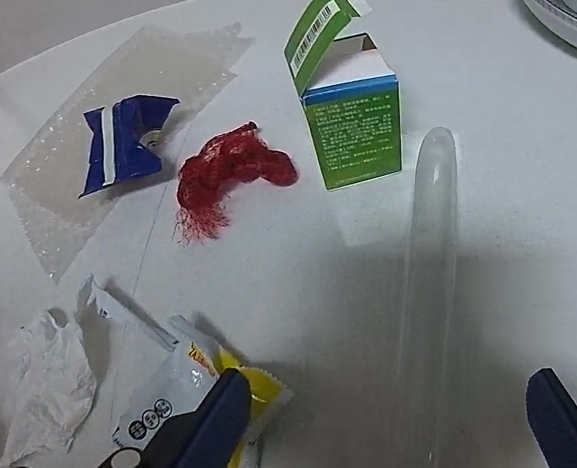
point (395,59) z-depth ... 12.0 in
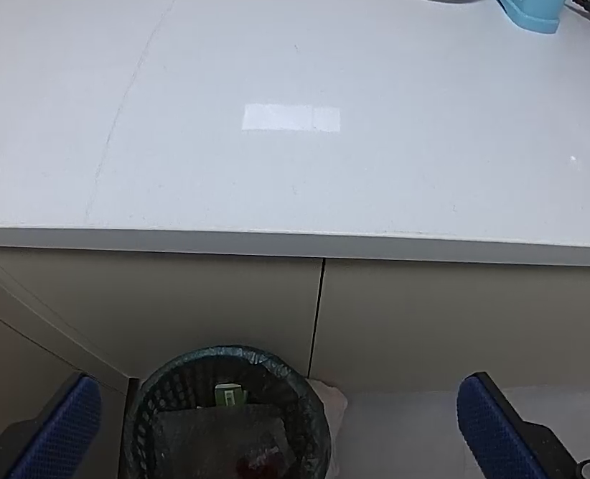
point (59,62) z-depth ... 18.0 in
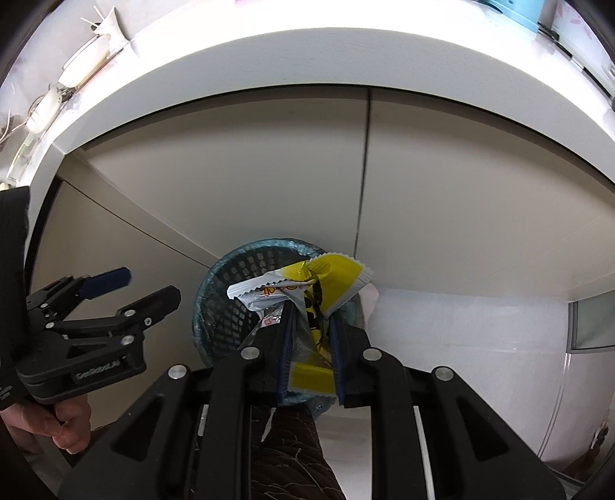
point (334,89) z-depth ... 4.9 in
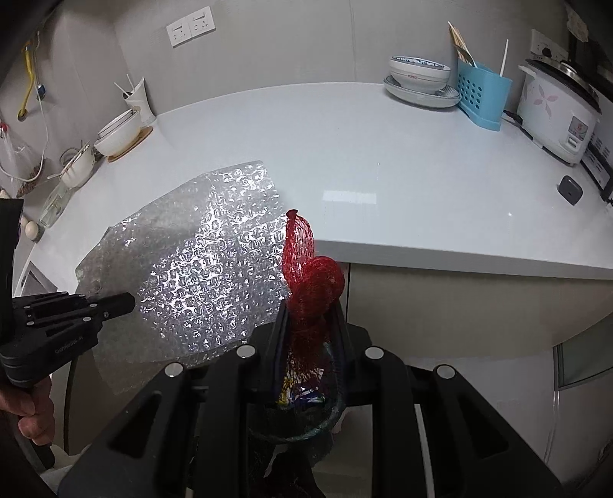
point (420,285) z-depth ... 12.0 in
